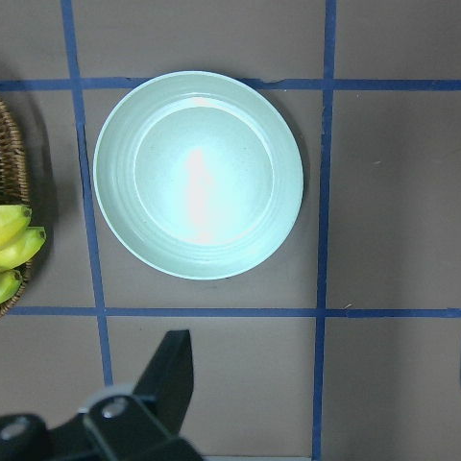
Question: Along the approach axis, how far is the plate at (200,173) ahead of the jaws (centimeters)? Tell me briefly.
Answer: Approx. 29.4 cm.

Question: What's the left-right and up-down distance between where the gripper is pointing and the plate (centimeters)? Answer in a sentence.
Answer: Slide 11.0 cm left and 3.3 cm up.

